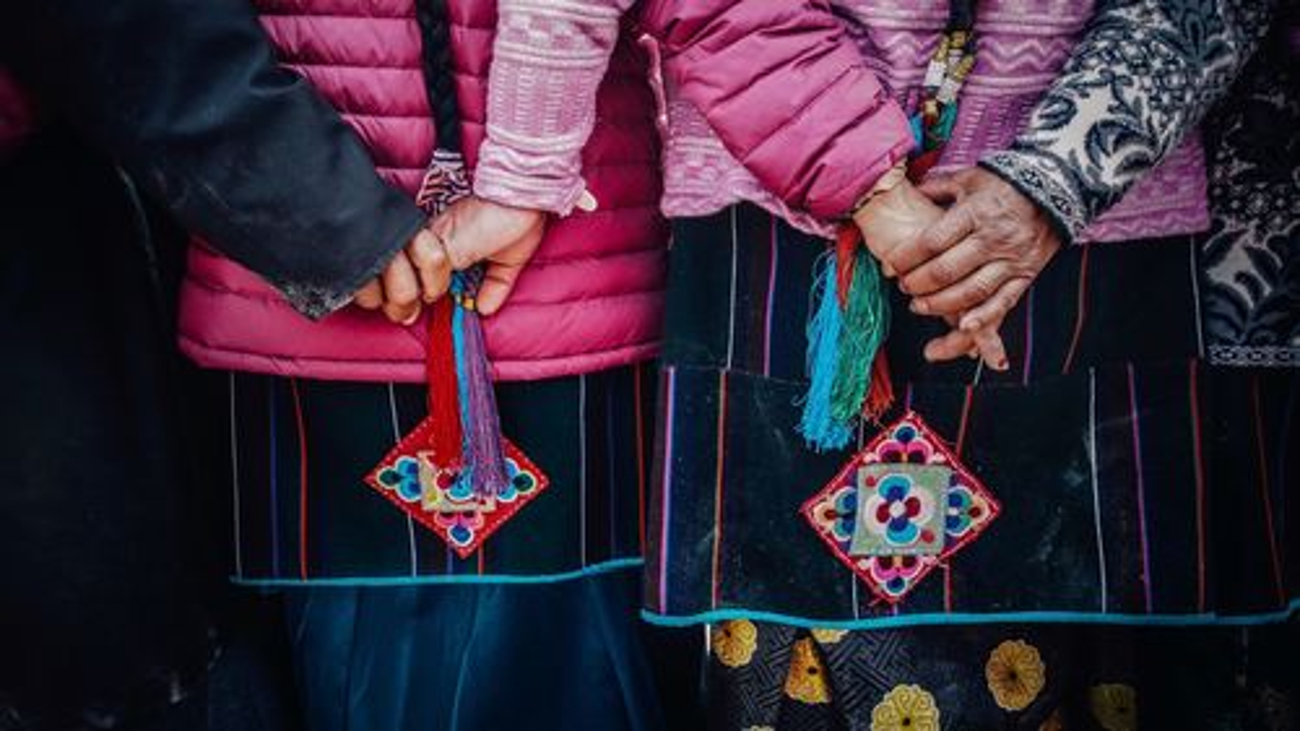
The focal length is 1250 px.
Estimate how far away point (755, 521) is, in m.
1.156
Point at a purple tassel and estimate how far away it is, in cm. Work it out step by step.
Position in the image: (477, 394)
Edge pixels: (461, 274), (490, 498)
Apparent span = √((490 - 461)² + (498 - 274)²) = 226 px
Physical span ≈ 20.2 cm
Distance from the camera = focal length · physical span / apparent span = 1250 · 20.2 / 226 = 111.7 cm
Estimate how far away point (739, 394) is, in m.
1.130
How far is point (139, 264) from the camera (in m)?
1.143
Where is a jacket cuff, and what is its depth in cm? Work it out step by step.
Position in the image: (349, 284)
Edge pixels: (297, 310), (425, 222)
Apparent span = √((425 - 297)² + (310 - 222)²) = 155 px
Physical span ≈ 12.8 cm
Distance from the camera = focal length · physical span / apparent span = 1250 · 12.8 / 155 = 103.2 cm
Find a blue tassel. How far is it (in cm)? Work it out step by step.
Position in the image: (822, 365)
Edge pixels: (822, 451), (828, 253)
Apparent span = √((828 - 822)² + (451 - 253)²) = 198 px
Physical span ≈ 17.2 cm
Distance from the camera = focal length · physical span / apparent span = 1250 · 17.2 / 198 = 108.6 cm
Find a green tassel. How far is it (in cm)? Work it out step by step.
Position in the image: (859, 339)
Edge pixels: (843, 422), (872, 258)
Apparent span = √((872 - 843)² + (422 - 258)²) = 167 px
Physical span ≈ 14.3 cm
Distance from the camera = focal length · physical span / apparent span = 1250 · 14.3 / 167 = 107.0 cm
